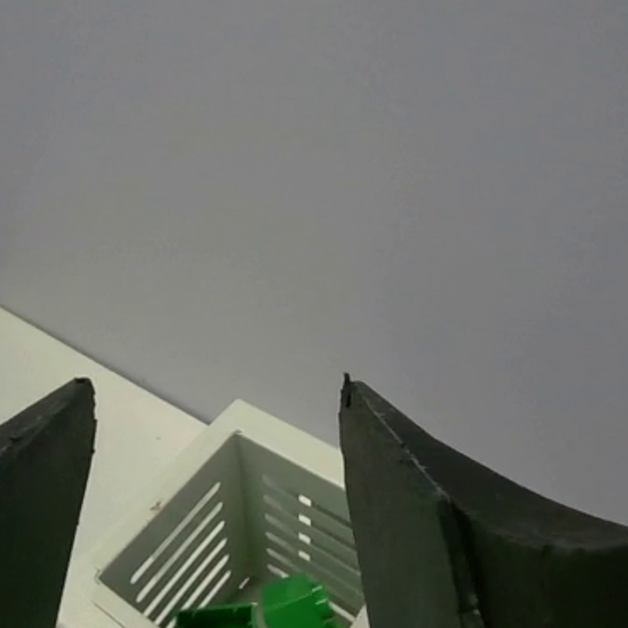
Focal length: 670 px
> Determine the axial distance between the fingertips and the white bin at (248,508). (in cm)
3.5cm
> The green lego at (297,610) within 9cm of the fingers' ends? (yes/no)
no
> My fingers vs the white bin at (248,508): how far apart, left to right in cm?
right by 1.0cm
